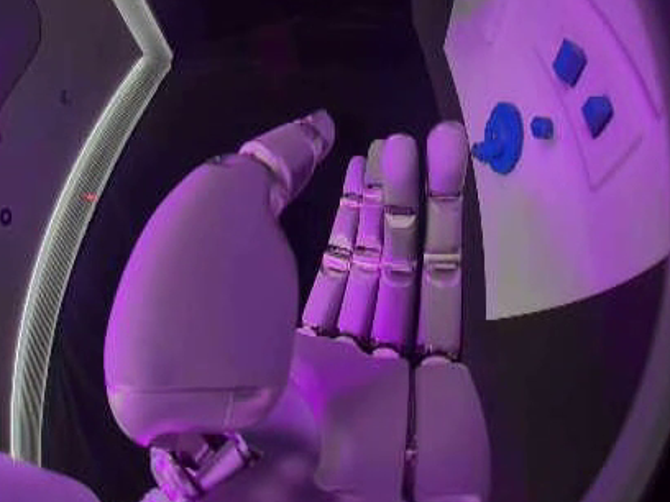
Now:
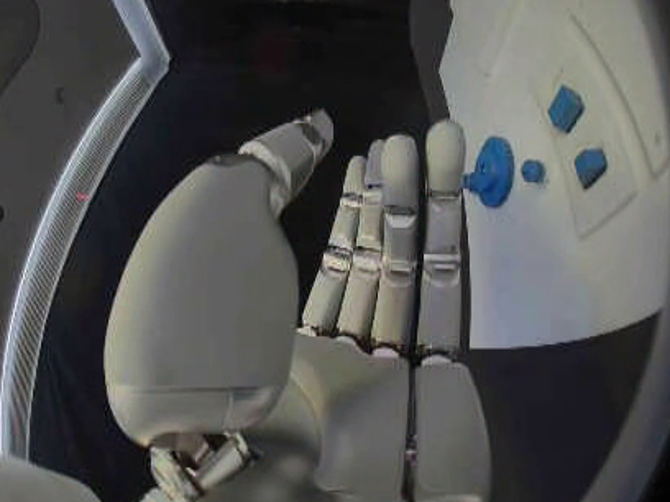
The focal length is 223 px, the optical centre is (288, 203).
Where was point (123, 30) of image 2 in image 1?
[125, 30]
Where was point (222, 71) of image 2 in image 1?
[225, 65]
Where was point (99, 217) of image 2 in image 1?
[106, 216]
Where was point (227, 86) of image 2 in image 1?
[230, 79]
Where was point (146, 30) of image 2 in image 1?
[148, 28]
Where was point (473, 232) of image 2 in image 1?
[485, 201]
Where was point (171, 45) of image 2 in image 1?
[173, 42]
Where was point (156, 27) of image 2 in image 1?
[158, 25]
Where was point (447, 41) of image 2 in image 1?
[450, 17]
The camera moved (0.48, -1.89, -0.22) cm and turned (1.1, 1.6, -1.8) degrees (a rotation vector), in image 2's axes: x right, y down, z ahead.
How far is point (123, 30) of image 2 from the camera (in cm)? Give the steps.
Match in image 1: (125, 30)
Lens distortion: too large to triangulate
Depth ≈ 123.9 cm
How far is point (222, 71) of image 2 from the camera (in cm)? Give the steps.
Match in image 1: (225, 65)
Lens distortion: too large to triangulate
Depth ≈ 128.8 cm
